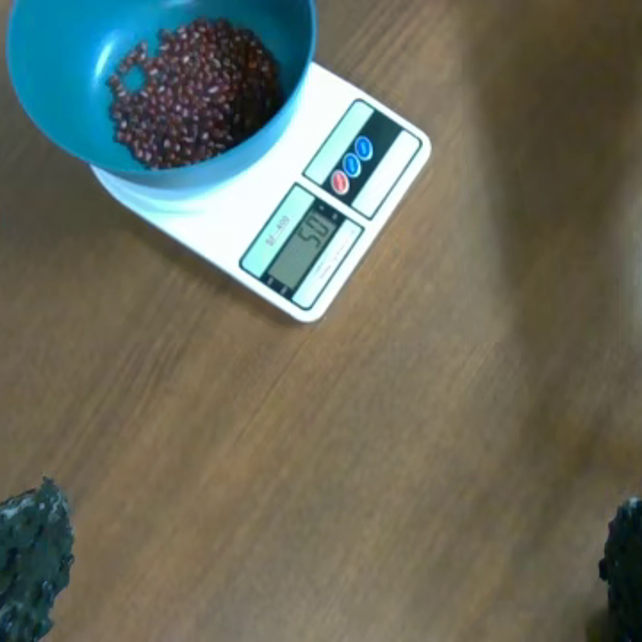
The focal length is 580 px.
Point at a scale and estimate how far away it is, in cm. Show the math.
Pixel: (282, 225)
Opposite edges: (199, 256), (323, 70)
Span in the image = √((323 - 199)² + (256 - 70)²) = 224 px
Real span ≈ 15.3 cm
Distance from the camera = focal length × real span / span in the image = 580 × 15.3 / 224 = 39.6 cm
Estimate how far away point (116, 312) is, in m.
0.389
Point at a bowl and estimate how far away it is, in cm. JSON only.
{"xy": [72, 36], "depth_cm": 34.9}
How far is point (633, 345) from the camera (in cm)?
38.4
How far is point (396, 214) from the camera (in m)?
0.400
